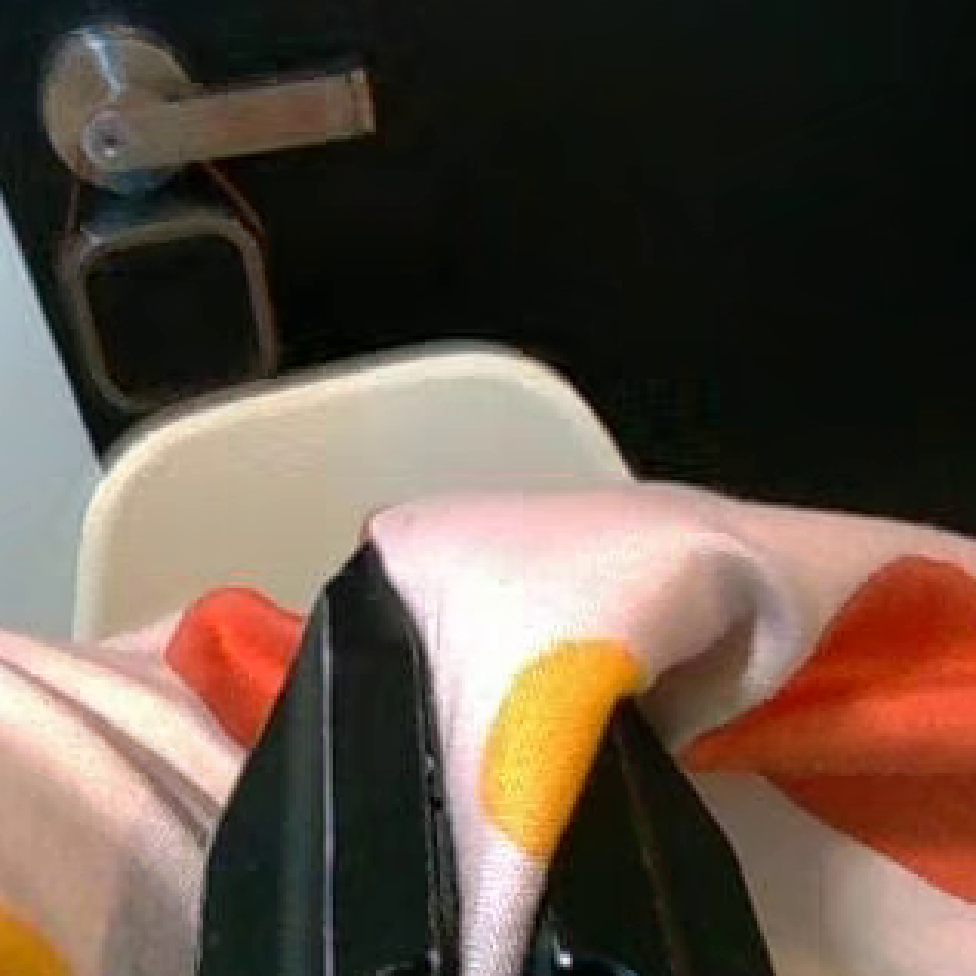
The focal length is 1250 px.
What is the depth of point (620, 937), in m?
0.067
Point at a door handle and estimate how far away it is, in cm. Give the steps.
Position in the image: (124, 112)
Opposite edges: (44, 95), (320, 144)
Apparent size = √((320 - 44)² + (144 - 95)²) = 280 px
Actual size ≈ 11.6 cm
Distance from the camera = focal length × actual size / apparent size = 1250 × 11.6 / 280 = 51.8 cm
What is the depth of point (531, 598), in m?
0.082
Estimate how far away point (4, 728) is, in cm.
10.0
